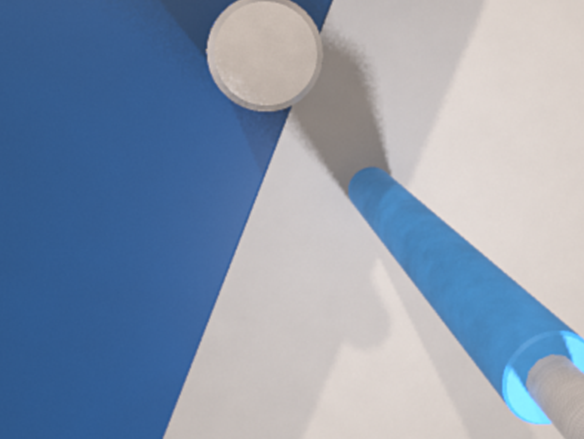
Q: Please give distance of the spot at [374, 401] from the can near [264, 52].
A: 44.4 inches.
Q: How far off is the can near [264, 52] from whoever took this picture?
A: 14.2 inches.
Q: What is the distance between the camera and the spot at [546, 169]?
A: 49.9 inches.
Q: More than 30 inches between the camera and the spot at [230, 95]? True or false?
A: False.
Q: If you measured from the camera, would the spot at [79, 169] or the spot at [578, 206] be closer?
A: The spot at [79, 169].
Q: Next, the distance between the spot at [578, 206] and the spot at [230, 95].
A: 44.2 inches.
Q: Estimate depth: the spot at [504, 319].
A: 23.4 inches.
Q: Distance to the spot at [374, 401] exceeds distance to the spot at [550, 413] by how much?
A: 33.6 inches.
